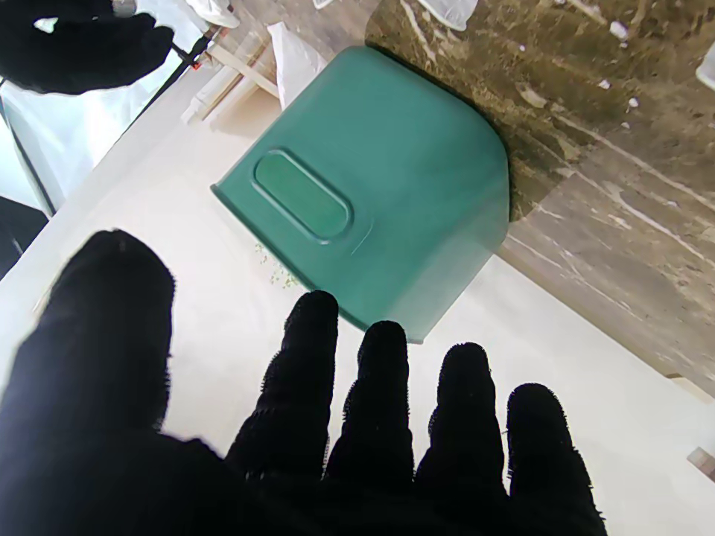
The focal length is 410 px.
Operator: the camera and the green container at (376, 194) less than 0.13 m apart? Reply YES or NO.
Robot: NO
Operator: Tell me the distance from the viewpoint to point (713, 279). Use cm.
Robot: ~21.7 cm
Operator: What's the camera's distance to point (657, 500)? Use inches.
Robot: ~17.3 in
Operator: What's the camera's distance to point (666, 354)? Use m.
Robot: ~0.388 m
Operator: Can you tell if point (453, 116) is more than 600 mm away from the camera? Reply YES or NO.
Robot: NO
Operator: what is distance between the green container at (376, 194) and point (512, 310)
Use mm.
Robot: ~391 mm
